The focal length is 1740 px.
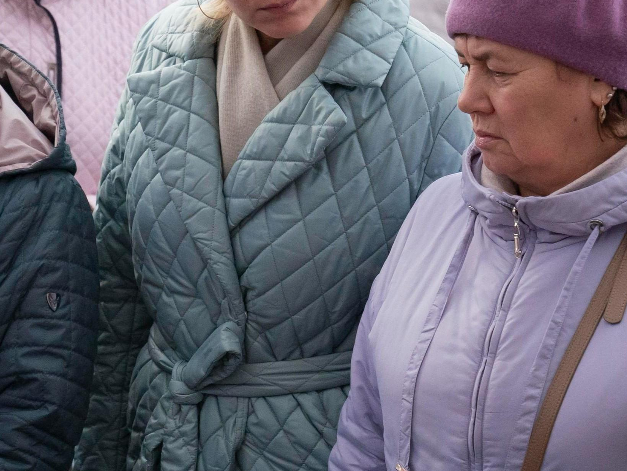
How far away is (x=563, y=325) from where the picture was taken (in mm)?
2667

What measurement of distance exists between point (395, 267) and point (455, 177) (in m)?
0.18

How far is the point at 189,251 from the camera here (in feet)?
10.3

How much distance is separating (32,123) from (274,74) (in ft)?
1.59

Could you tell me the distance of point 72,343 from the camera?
10.3ft

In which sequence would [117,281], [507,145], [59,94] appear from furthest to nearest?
[59,94] → [117,281] → [507,145]

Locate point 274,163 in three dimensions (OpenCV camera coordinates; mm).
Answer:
(-70, -127, 3074)

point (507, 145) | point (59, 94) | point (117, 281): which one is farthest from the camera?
point (59, 94)

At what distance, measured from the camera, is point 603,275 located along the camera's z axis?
8.81 ft

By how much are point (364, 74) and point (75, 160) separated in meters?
1.06

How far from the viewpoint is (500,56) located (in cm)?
274

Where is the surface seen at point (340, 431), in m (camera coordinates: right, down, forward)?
(0.04, 0.33, 2.93)

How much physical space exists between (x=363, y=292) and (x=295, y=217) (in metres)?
0.18

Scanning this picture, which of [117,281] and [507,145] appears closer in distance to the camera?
[507,145]

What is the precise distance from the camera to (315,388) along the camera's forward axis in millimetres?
3098

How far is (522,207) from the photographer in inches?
108

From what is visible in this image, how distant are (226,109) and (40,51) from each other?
3.98ft

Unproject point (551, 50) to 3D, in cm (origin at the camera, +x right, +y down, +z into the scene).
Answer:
(36, -28, 270)

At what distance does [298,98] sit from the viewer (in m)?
3.09

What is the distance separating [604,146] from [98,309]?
102cm

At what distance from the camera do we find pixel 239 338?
3.09 m
